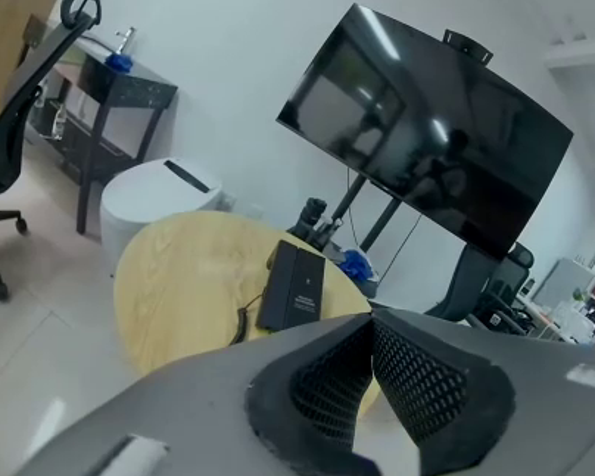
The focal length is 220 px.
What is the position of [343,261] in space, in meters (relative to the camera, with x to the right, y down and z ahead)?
(0.178, 0.096, 0.873)

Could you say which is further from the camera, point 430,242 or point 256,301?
point 430,242

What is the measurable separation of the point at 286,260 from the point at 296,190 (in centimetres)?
86.5

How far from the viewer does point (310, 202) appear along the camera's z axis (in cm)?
86.3

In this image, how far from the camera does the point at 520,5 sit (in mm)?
477

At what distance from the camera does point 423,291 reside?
5.444 ft

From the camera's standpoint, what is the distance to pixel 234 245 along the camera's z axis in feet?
1.80

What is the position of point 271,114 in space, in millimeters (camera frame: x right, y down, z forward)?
(-163, -632, 1070)

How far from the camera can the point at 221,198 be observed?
128.0 centimetres

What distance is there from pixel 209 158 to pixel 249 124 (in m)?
0.29

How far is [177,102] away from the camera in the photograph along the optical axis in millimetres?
1056

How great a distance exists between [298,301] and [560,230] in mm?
2929

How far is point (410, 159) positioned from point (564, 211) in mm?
2362

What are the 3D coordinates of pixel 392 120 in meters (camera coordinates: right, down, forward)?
(0.350, -0.452, 0.715)

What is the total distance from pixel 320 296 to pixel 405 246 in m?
1.23

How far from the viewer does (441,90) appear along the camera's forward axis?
0.60m

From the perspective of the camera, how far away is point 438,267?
154.5cm

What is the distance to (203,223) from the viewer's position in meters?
0.55

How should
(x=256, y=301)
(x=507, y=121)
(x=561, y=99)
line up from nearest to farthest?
(x=256, y=301) → (x=507, y=121) → (x=561, y=99)

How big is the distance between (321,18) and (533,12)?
1713 mm

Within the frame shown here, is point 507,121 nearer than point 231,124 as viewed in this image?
Yes

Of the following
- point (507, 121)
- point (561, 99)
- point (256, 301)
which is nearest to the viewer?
point (256, 301)

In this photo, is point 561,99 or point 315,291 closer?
point 315,291
